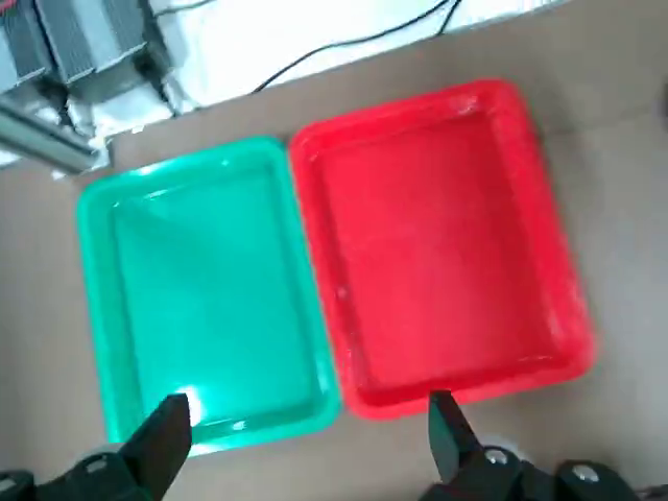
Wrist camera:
### how far forward must the claw go to be level with the green tray at (203, 296)
Report lengths in millimetres.
322 millimetres.

### Would the gripper have to move left or right to meet the red tray at (449, 286)?
Right.

### How far laterally do the gripper fingers have to travel to be aligned with the green tray at (203, 296)? Report lengths in millimetres.
150 millimetres to the left.

### Tell me how much farther the gripper must advance to line up with the red tray at (449, 286). Report lengths in millimetres.
298 millimetres.

